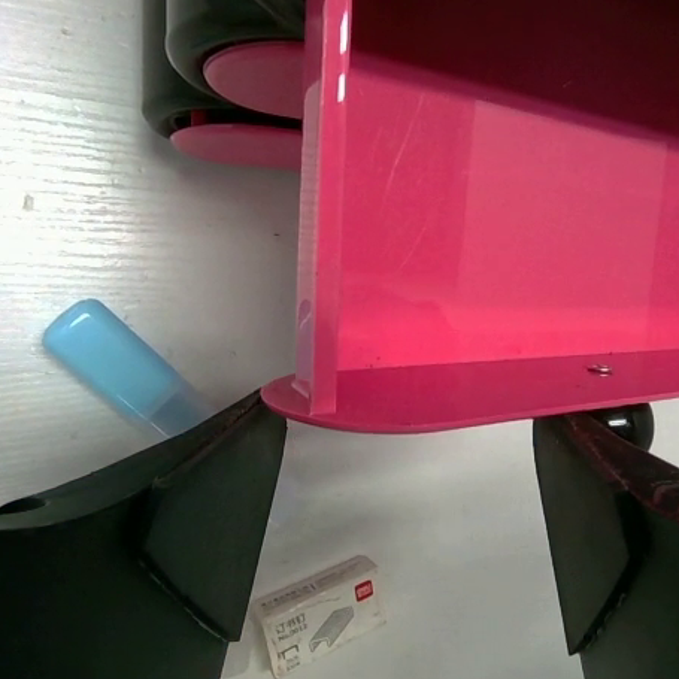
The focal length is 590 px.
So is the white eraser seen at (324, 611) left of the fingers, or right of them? Pretty sure it's left.
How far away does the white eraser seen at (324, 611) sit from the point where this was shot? Close to 25.5 cm.
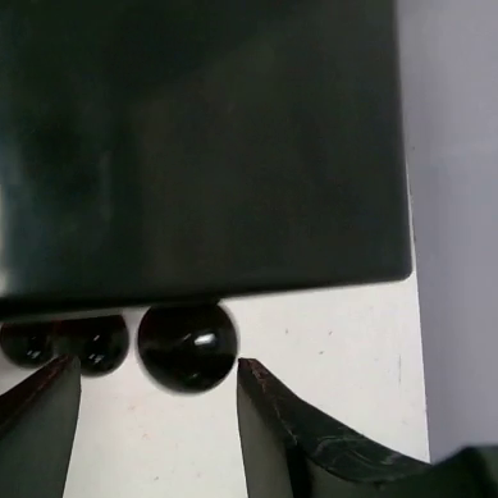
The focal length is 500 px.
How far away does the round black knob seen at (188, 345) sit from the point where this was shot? Close to 14.2 cm.
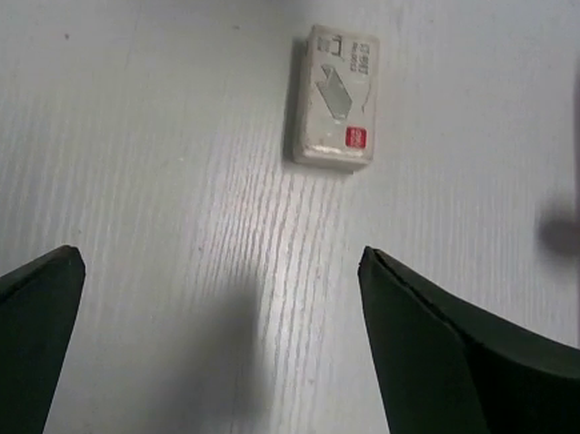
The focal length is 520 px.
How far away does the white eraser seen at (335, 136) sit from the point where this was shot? Close to 20.7 cm.
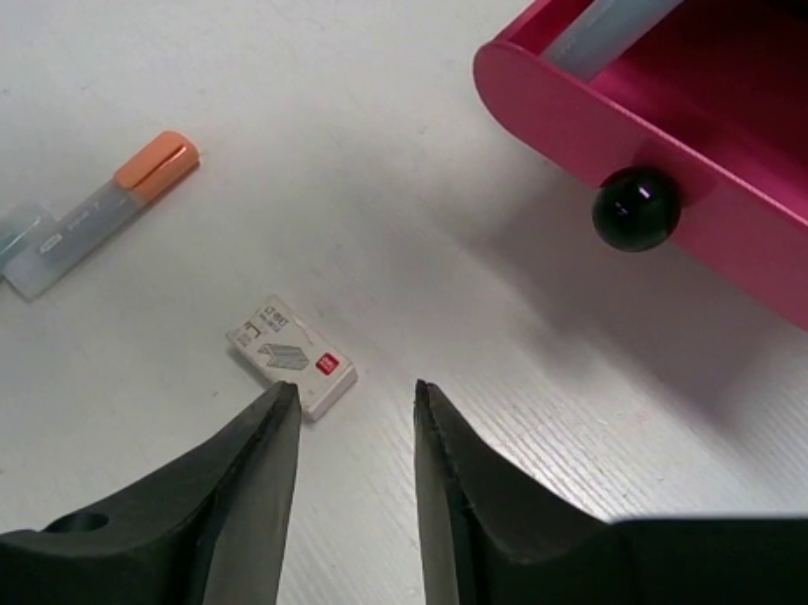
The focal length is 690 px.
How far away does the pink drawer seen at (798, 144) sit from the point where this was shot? Close to 26.5 cm.
